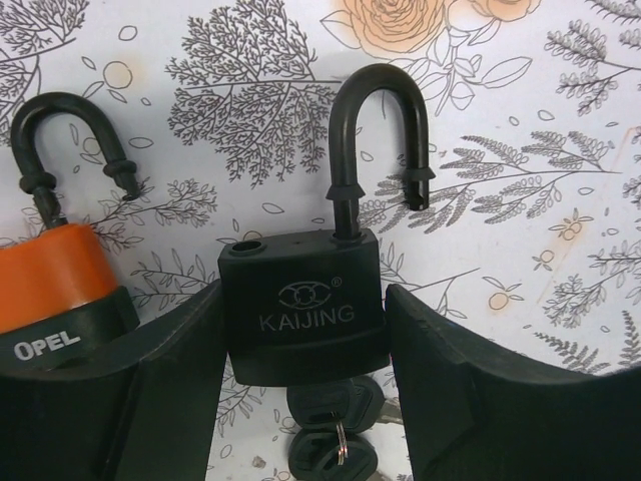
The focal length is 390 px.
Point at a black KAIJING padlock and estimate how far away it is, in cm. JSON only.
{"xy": [305, 316], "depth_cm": 12.7}
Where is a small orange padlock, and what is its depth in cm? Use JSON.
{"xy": [65, 305], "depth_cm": 12.5}
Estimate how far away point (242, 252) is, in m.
0.126
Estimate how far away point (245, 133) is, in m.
0.140
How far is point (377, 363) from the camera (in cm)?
13.6
